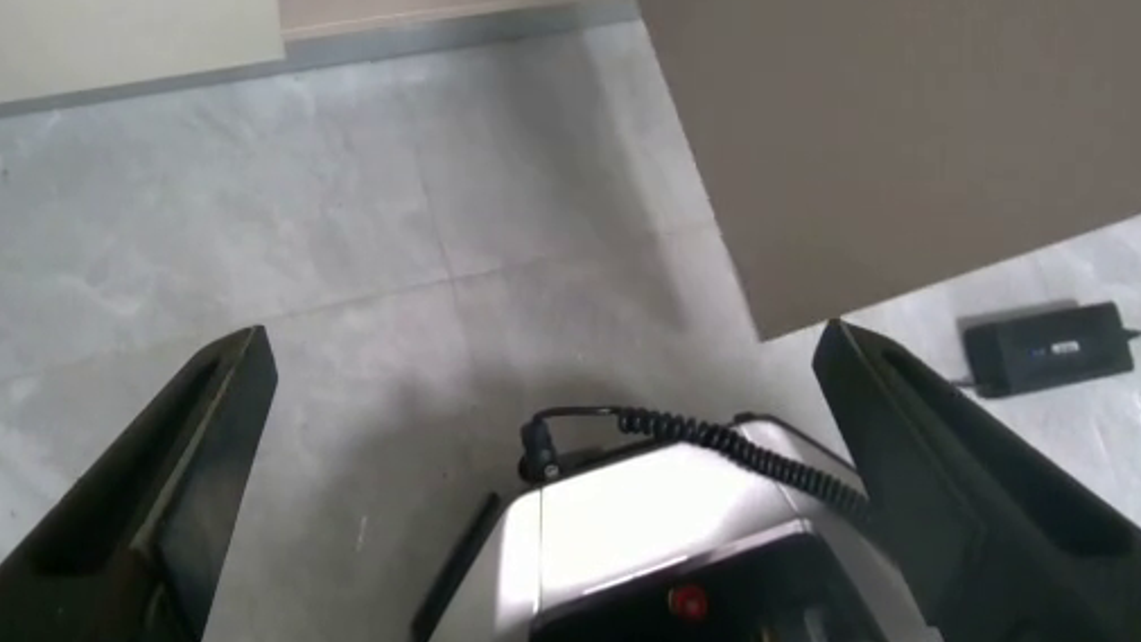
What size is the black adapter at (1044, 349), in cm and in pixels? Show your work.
Actual size ≈ 20.3 cm
Opposite edges: (969, 365), (1129, 333)
Apparent size = √((1129 - 969)² + (365 - 333)²) = 163 px
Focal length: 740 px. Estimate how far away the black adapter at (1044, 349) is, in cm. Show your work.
Distance from the camera = focal length × actual size / apparent size = 740 × 20.3 / 163 = 92.2 cm
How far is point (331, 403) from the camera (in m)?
0.745
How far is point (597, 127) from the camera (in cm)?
84.1
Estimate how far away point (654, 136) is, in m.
0.856
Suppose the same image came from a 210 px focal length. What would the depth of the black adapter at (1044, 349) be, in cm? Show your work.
Distance from the camera = focal length × actual size / apparent size = 210 × 20.3 / 163 = 26.2 cm
